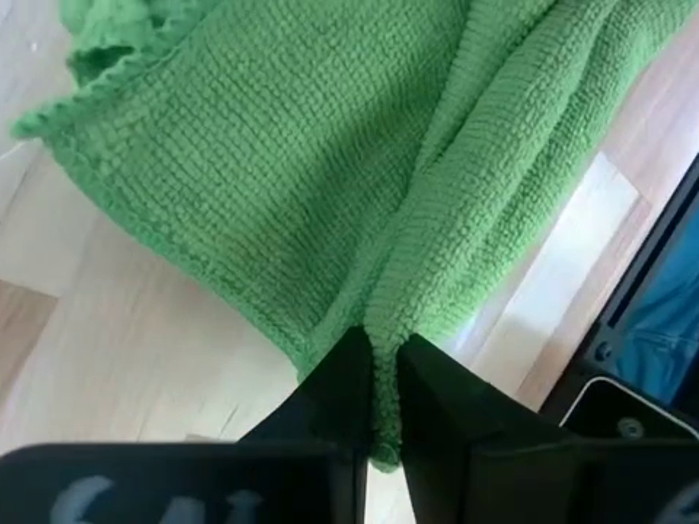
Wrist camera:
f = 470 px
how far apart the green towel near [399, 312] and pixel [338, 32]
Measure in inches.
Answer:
3
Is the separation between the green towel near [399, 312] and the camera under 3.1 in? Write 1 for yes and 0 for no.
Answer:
0
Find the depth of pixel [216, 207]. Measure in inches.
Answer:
4
